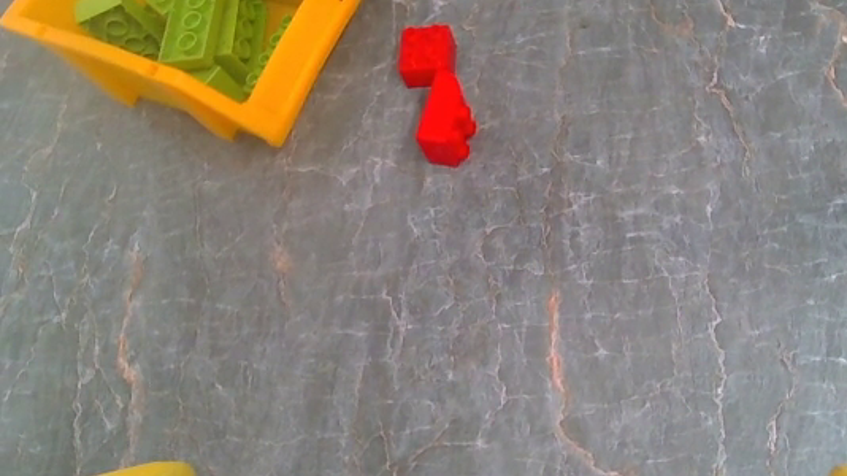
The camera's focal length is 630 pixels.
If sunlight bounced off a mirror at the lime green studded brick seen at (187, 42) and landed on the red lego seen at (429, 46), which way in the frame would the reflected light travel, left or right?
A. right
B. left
A. right
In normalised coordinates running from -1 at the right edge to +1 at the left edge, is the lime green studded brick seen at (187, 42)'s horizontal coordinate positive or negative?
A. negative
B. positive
B. positive
